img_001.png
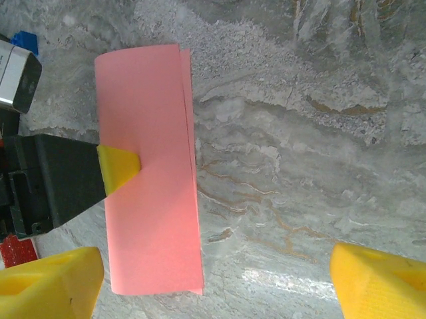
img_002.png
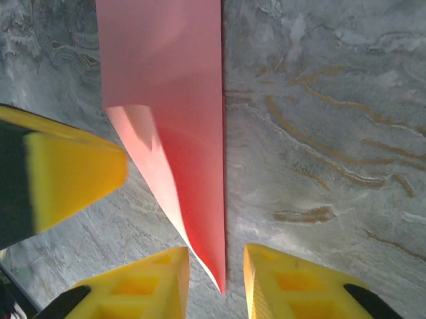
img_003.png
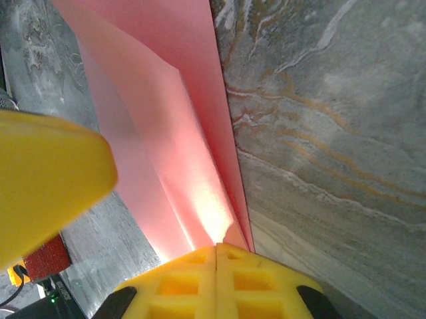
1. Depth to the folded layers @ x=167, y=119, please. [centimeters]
9.6 centimetres
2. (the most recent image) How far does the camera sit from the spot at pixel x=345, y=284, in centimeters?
6.4 centimetres
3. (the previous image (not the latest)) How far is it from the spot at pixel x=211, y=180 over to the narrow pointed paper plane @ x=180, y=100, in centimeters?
4.5 centimetres
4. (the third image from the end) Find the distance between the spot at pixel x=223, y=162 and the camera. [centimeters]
18.8 centimetres
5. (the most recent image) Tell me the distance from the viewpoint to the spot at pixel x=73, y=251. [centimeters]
27.4 centimetres
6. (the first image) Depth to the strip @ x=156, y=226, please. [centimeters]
20.8 centimetres
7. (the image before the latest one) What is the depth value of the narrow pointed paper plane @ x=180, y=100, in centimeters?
13.4 centimetres
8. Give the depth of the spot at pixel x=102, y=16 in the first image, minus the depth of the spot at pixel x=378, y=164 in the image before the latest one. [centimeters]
19.0 centimetres
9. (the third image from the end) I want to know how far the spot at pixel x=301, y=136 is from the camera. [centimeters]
15.4 centimetres
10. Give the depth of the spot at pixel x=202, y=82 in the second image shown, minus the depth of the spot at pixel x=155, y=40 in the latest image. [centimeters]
3.4 centimetres
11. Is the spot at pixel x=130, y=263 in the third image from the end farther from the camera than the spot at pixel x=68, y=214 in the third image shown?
yes
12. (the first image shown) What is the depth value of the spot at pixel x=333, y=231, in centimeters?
14.5 centimetres
